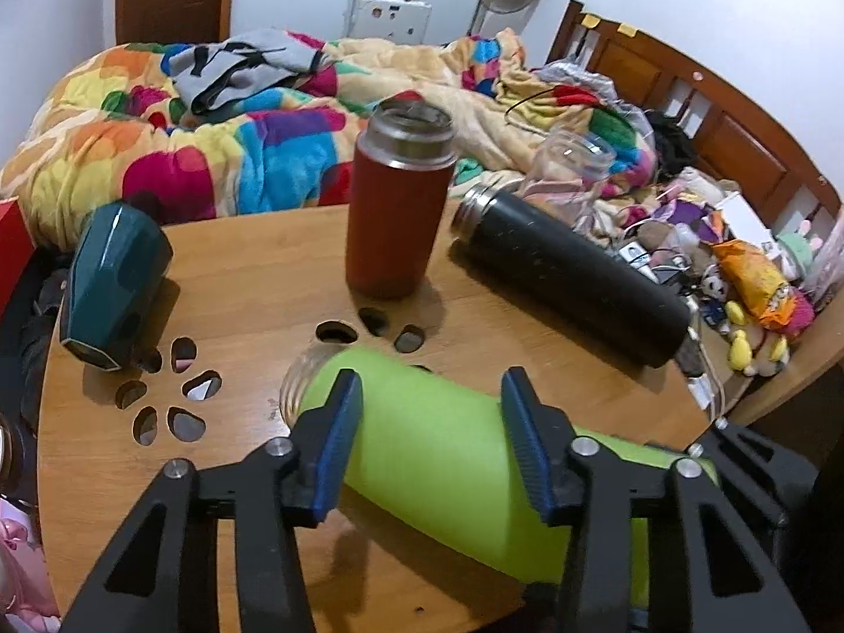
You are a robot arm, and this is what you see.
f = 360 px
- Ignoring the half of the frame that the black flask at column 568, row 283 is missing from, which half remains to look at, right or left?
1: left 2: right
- 2
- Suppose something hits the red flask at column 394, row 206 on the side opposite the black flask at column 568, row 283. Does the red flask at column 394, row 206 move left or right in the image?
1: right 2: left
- 1
